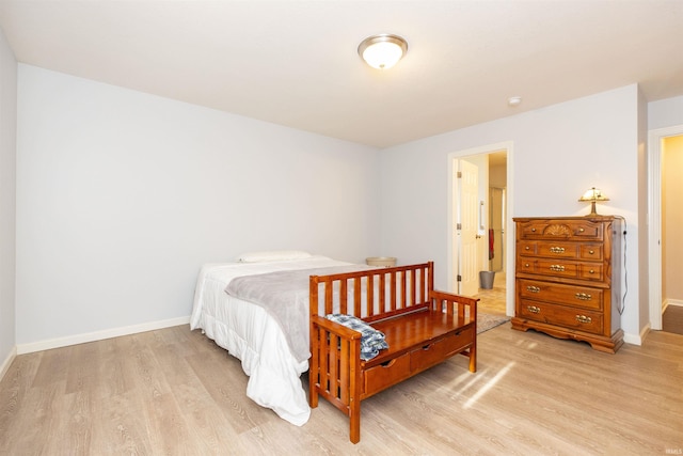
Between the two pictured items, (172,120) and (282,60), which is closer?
(282,60)

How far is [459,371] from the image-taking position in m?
2.44

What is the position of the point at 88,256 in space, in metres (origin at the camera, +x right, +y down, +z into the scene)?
(-2.31, 0.26, 2.94)

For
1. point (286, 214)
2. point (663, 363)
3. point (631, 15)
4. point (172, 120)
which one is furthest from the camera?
point (286, 214)

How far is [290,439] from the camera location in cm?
168

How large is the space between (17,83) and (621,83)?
5.18m

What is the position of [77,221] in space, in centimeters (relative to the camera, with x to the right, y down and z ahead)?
(-236, -6, 288)

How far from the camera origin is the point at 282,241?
421 centimetres

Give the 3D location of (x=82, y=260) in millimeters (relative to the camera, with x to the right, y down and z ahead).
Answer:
(-2338, 289, 2918)

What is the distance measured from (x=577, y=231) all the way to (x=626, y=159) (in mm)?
835

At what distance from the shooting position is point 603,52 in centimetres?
240

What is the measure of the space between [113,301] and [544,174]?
4.59m

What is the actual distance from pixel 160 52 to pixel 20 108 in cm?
131

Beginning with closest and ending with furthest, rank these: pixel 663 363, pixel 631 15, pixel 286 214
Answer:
pixel 631 15, pixel 663 363, pixel 286 214

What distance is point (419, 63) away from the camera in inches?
101

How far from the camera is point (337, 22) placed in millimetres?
2057

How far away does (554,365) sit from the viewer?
251cm

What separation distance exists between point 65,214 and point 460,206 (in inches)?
174

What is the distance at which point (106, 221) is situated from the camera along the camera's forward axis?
3023mm

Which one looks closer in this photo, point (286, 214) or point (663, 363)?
point (663, 363)

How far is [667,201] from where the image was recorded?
4297 millimetres

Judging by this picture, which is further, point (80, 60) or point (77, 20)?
point (80, 60)

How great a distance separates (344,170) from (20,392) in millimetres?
4048
